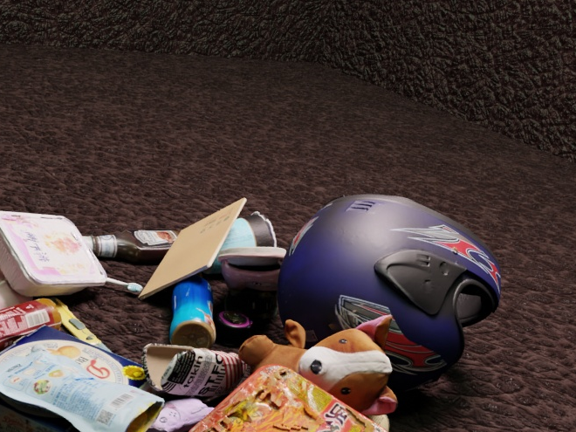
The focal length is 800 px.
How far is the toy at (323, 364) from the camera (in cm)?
97.9
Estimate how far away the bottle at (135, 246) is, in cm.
140.0
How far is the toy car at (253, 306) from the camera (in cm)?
126.3
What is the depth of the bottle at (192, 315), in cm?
121.1
